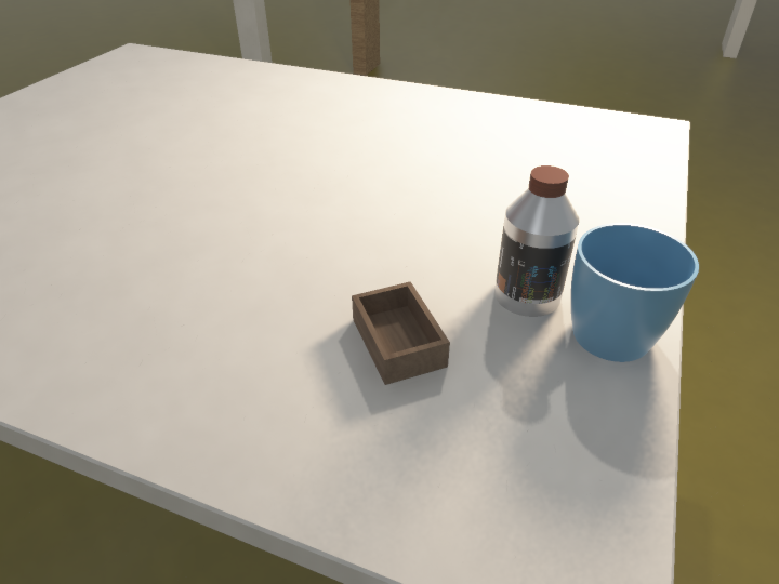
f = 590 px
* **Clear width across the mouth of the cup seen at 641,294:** 83 mm
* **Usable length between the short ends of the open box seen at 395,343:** 72 mm
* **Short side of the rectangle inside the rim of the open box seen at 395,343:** 45 mm
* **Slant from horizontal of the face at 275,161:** 0°
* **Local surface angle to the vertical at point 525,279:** 0°
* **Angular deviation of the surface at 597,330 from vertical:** 10°
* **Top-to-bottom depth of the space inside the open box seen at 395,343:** 23 mm
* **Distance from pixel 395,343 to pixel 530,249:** 136 mm
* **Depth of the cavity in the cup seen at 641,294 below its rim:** 84 mm
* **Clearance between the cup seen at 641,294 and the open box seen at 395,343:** 107 mm
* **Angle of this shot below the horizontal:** 40°
